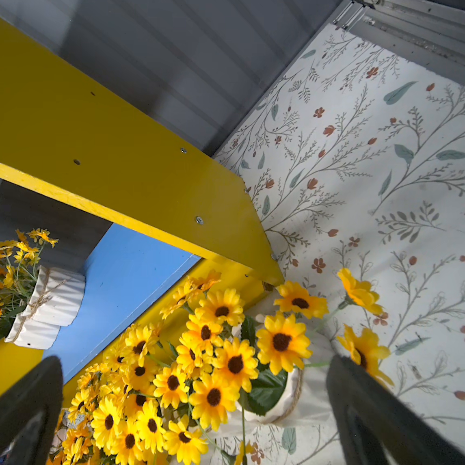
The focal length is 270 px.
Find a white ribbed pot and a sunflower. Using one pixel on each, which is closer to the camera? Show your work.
White ribbed pot: at (50, 311), depth ≈ 47.9 cm
Sunflower: at (283, 342), depth ≈ 18.5 cm
Comparison: 18.5 < 47.9
Closer to the camera: sunflower
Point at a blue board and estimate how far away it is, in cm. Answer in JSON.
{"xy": [135, 267], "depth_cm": 37.7}
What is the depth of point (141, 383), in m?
0.273
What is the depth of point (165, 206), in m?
0.274
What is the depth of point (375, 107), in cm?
33.0
